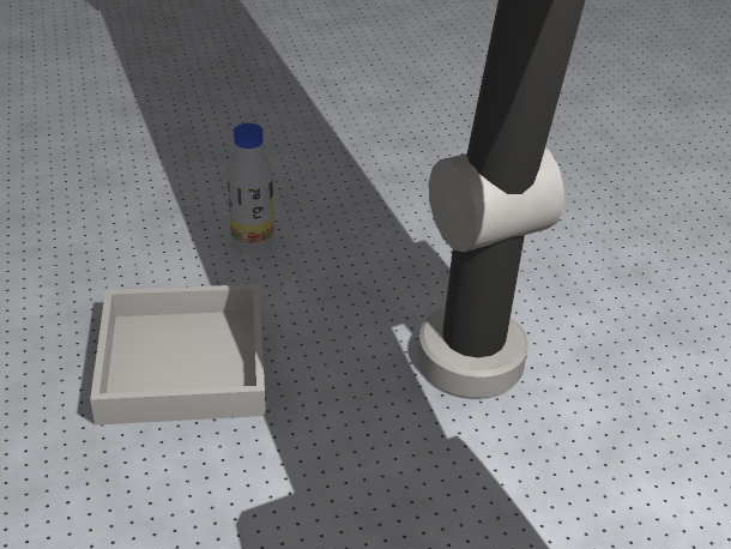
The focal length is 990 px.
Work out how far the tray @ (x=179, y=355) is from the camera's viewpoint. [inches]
37.9 inches
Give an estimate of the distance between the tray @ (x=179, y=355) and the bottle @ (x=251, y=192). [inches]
7.7 inches
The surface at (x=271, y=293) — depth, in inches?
41.3 inches
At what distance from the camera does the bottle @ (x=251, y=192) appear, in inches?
41.4 inches
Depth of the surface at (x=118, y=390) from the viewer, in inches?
36.3 inches
